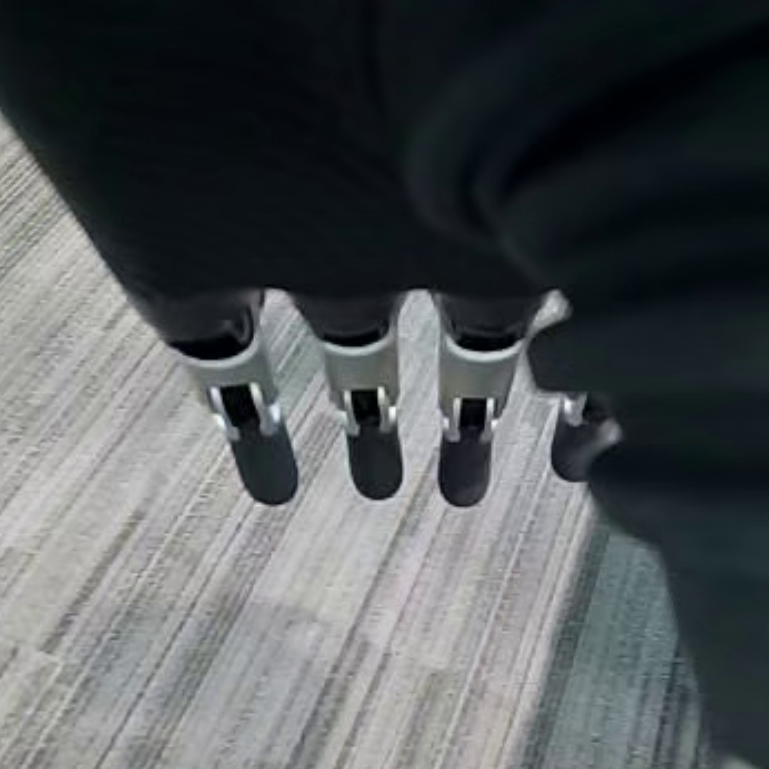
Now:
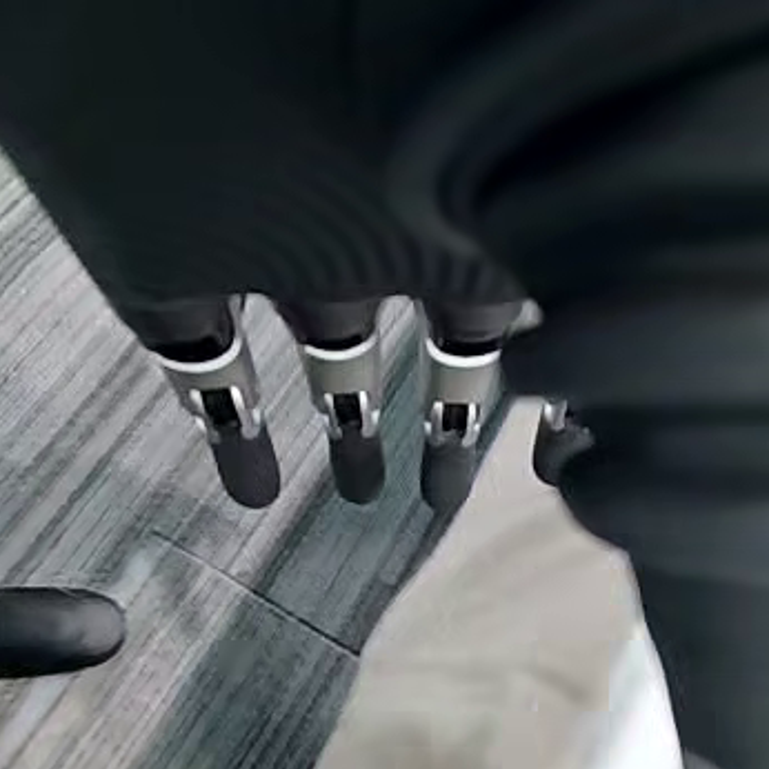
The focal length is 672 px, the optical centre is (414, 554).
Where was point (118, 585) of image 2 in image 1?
out of view
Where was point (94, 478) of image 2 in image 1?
[344, 761]
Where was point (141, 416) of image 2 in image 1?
[372, 690]
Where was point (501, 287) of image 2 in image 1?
on the gripper
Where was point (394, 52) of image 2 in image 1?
on the gripper
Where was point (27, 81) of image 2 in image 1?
on the gripper
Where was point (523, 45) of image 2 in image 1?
on the gripper
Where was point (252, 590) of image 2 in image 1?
out of view
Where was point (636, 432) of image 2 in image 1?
on the gripper
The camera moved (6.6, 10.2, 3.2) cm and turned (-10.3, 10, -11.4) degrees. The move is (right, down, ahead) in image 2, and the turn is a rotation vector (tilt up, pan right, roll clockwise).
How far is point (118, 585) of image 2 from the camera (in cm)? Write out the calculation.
In image 1: out of view, so can't triangulate
Depth ≈ 49.3 cm
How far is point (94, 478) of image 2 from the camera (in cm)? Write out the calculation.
In image 1: (344, 761)
Lens distortion: small
Corrected for the turn = (344, 761) rotated by (10.3, -10, 11.4) degrees = (199, 611)
Shift in y = 611 − 478 = 133 px
Pixels from centre = 611 − 554 = 57 px
Depth = (focal length × move down − pixels from centre × move ahead) / shift = (672 × 10.2 − 57 × 3.2) / 133 = (6854.4 − 182.4) / 133 = 6672 / 133 = 50.2 cm
